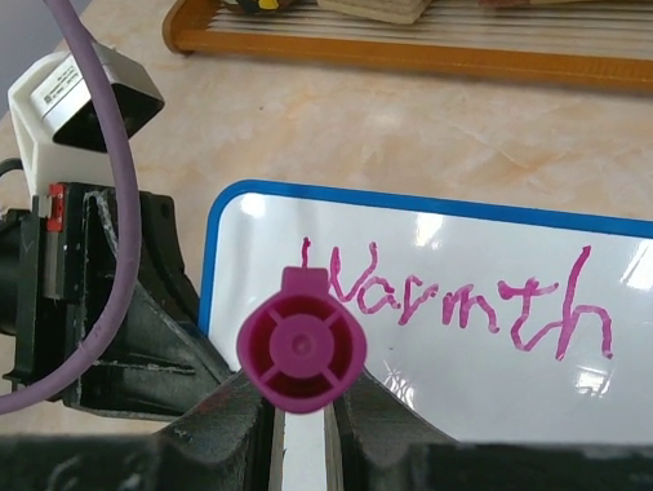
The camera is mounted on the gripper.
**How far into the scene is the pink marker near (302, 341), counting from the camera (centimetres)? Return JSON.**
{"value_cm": 7.4}

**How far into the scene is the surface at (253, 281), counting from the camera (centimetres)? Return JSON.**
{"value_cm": 21.8}

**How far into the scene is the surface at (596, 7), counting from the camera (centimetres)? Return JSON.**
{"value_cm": 40.0}

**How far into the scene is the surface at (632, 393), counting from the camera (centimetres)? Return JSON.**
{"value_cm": 16.4}

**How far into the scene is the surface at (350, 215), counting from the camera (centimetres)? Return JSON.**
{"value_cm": 20.2}

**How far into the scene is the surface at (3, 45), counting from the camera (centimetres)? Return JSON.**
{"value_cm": 61.8}

